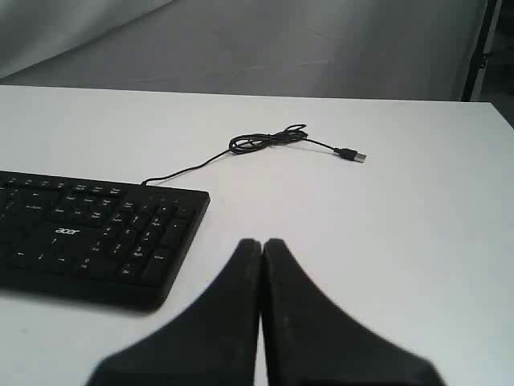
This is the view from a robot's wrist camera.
Q: Distance of the keyboard at (99,241) from the lens in centimetres? Roughly is fine.
A: 33cm
Q: Left or right: where is the keyboard at (99,241) relative to the jaws?
A: left
